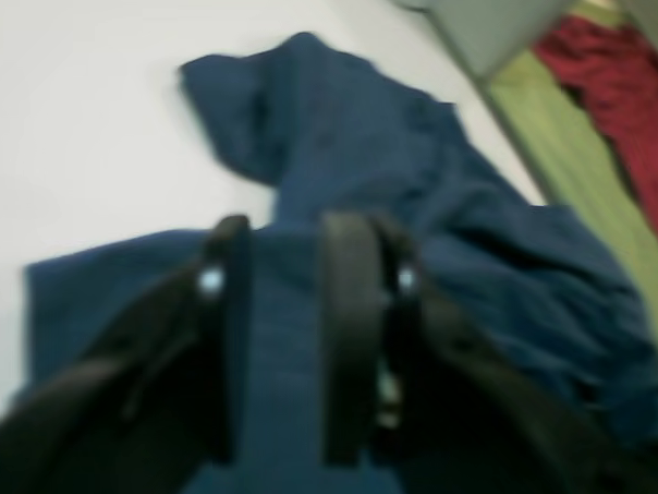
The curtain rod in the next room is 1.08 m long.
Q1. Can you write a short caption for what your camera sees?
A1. A robot gripper reaches over crumpled dark blue fabric on a pale surface.

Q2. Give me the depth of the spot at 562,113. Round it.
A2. approximately 73 cm

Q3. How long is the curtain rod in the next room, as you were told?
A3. 1.08 m

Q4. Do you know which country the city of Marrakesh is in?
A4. Marrakesh is in Morocco.

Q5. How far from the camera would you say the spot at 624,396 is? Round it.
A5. approximately 44 cm

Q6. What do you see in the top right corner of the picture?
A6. It's a piece of crumpled red fabric lying on something yellowish-green.

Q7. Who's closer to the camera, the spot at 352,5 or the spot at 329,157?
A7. the spot at 329,157

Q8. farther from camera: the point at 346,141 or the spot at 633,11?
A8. the spot at 633,11

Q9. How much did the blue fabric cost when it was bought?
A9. I can't tell from the photo.

